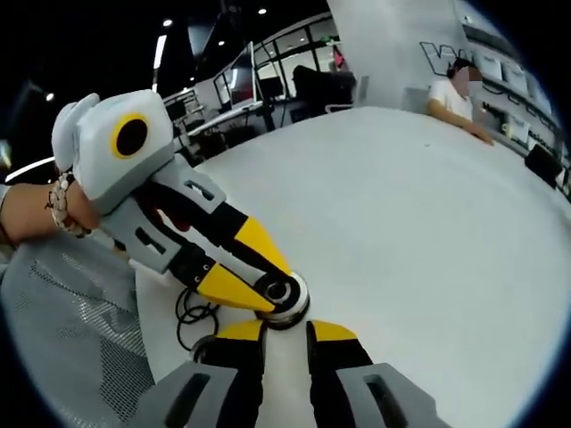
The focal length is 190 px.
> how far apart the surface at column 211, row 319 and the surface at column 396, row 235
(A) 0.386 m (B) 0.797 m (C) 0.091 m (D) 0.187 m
(D)
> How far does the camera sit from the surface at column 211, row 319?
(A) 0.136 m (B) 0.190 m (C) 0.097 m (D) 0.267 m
(A)
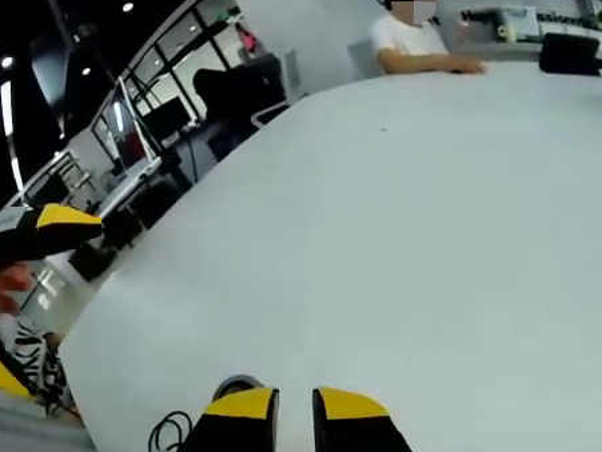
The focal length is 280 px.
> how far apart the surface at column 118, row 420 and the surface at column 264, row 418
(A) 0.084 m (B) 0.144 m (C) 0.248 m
(C)
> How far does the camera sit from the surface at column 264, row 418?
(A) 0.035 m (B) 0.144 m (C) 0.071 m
(C)
